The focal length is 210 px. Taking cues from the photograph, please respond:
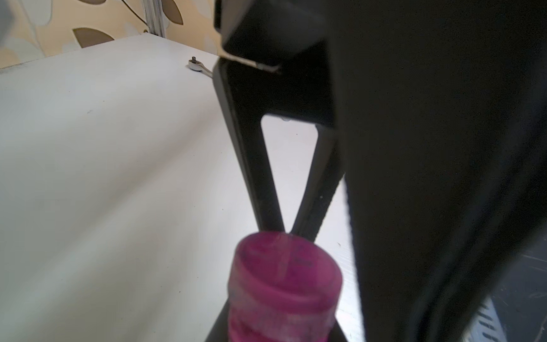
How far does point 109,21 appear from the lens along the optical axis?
570 millimetres

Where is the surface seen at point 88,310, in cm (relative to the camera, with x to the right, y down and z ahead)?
(-15.6, 11.0, 17.8)

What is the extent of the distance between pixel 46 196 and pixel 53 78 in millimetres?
293

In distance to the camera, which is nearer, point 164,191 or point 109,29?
point 164,191

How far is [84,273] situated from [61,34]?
1.839ft

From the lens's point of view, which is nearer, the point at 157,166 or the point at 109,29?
the point at 157,166

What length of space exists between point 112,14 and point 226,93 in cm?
73.8

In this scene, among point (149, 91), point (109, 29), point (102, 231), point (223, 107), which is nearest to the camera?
point (223, 107)

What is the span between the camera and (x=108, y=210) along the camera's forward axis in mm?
241

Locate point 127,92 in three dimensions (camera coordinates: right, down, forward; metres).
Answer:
(-0.278, -0.140, 0.413)

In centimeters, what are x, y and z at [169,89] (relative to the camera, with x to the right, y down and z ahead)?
(-21.6, -15.9, 44.7)

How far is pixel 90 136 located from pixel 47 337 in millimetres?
247

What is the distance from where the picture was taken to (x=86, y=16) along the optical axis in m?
0.522

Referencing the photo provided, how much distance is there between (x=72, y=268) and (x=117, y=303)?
5.7 centimetres

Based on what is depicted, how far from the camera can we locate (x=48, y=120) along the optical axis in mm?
326

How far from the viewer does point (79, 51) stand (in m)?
0.500

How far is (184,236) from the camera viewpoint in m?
0.235

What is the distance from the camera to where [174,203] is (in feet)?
0.857

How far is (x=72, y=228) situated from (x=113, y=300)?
0.093m

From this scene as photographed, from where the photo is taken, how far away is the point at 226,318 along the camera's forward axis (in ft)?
0.232

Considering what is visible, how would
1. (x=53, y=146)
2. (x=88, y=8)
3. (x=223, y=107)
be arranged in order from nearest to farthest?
(x=223, y=107) < (x=53, y=146) < (x=88, y=8)

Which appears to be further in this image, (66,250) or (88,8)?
(88,8)

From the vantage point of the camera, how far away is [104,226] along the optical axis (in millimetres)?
229
